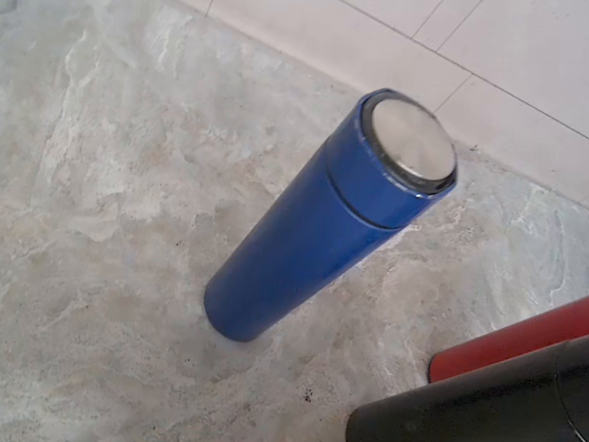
Point (534, 50) has a depth from the camera of 63.7 cm.
Point (345, 191) is at a depth of 25.2 cm.
The estimated depth of point (454, 63) from the camera is 65.3 cm.
